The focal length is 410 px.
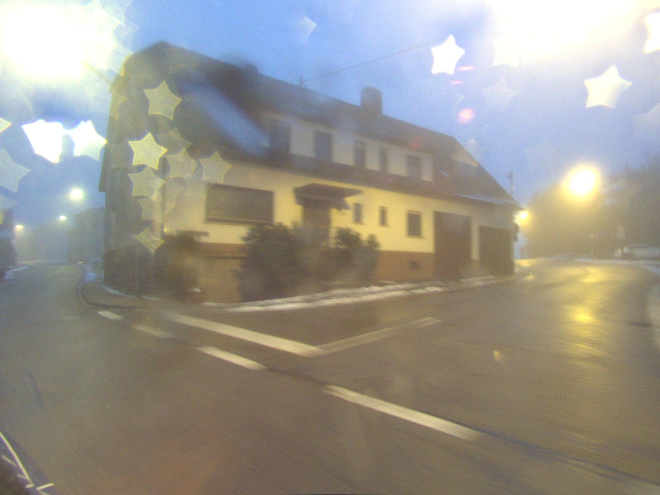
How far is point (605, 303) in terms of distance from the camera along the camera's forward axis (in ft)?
35.8

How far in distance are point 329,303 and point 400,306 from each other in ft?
6.82

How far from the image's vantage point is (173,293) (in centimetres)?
1270

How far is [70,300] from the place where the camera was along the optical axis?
1438cm

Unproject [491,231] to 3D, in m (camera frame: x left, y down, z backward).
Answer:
(-9.91, -0.95, -25.08)

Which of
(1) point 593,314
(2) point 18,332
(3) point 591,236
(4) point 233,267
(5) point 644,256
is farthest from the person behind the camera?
(3) point 591,236

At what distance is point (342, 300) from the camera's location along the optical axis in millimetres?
12875

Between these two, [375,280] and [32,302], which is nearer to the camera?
[32,302]

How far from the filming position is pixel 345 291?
47.6 ft

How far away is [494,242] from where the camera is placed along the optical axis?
25.6m

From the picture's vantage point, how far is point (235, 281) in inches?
606

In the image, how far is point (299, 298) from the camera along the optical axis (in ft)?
45.1

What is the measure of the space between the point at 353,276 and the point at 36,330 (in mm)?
10301

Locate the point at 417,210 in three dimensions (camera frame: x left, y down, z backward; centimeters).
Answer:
(-455, -184, -2125)

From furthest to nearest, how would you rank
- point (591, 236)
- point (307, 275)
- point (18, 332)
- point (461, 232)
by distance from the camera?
point (591, 236) > point (461, 232) > point (307, 275) > point (18, 332)

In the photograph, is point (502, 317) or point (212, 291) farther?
point (212, 291)

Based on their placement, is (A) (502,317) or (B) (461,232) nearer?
(A) (502,317)

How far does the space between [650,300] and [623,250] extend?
32.5m

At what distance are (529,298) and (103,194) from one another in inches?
777

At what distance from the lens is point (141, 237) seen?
14.7 meters

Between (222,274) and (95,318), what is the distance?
5480 mm

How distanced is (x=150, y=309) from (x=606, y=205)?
41842 millimetres

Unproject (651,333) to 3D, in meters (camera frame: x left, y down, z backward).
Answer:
(-5.78, 1.50, -7.29)
